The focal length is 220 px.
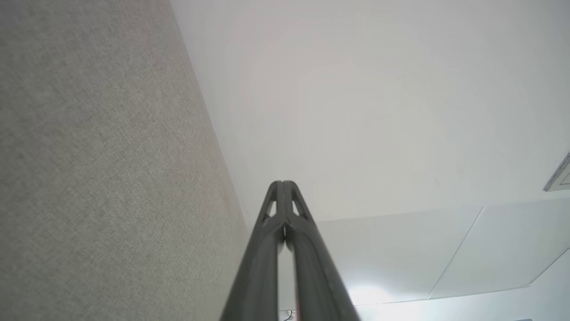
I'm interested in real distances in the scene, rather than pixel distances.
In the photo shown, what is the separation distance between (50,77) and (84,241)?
110 mm

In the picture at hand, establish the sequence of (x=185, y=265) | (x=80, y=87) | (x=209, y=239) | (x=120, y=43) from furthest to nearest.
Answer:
(x=209, y=239)
(x=185, y=265)
(x=120, y=43)
(x=80, y=87)

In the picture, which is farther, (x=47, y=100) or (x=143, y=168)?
(x=143, y=168)

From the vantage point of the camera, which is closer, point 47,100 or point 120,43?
point 47,100

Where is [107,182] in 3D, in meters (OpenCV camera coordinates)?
(-0.135, 0.023, 0.167)

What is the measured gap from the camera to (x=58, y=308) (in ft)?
0.415

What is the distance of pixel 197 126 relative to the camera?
1.114 ft

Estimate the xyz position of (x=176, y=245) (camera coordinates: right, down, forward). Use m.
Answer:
(-0.118, 0.104, 0.244)

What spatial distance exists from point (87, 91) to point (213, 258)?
0.277m

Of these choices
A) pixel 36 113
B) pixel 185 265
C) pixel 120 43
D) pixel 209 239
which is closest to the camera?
pixel 36 113

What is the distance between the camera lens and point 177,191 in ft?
0.846

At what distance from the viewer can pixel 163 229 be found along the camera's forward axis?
22.5 cm

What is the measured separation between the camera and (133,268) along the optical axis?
183 mm

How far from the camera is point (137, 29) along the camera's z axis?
0.225 m

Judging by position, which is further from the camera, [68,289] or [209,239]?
[209,239]

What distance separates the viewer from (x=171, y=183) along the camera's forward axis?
0.249m

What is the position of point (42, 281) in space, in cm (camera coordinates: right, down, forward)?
(-14.1, 7.7, 12.0)

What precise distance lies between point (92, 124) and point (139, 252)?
0.116 metres

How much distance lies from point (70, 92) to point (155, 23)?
0.166 meters

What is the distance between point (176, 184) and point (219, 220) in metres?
0.143

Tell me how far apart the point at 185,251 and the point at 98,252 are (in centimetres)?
11.7

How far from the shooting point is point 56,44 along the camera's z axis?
0.138 metres

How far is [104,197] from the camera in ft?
0.534
